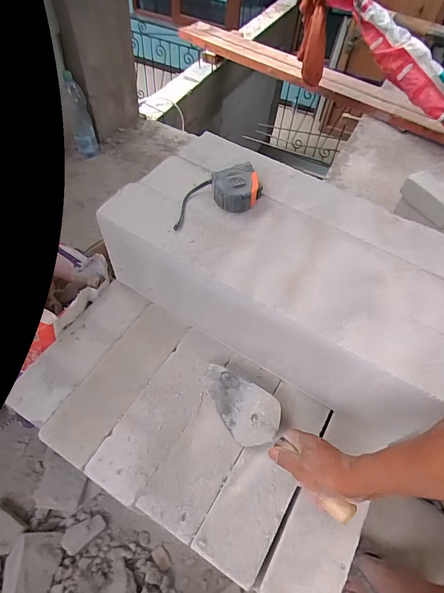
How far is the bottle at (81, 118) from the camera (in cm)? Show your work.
Edge pixels: (65, 69), (89, 157)
True size: about 36.9 cm
Size in pixels = sqrt((89 - 65)^2 + (157 - 69)^2) = 91 px
Focal length: about 370 px
Depth = focal length * true size / size in pixels = 370 * 36.9 / 91 = 150.0 cm
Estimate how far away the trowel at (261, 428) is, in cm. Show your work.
Edge pixels: (217, 364), (332, 517)
True size: about 30.0 cm
Size in pixels = sqrt((332 - 217)^2 + (517 - 364)^2) = 191 px
Depth = focal length * true size / size in pixels = 370 * 30.0 / 191 = 58.1 cm
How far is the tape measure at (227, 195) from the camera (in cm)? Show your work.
Edge pixels: (180, 210), (262, 187)
True size: about 14.2 cm
Size in pixels = sqrt((262 - 180)^2 + (210 - 187)^2) = 85 px
Depth = focal length * true size / size in pixels = 370 * 14.2 / 85 = 61.8 cm
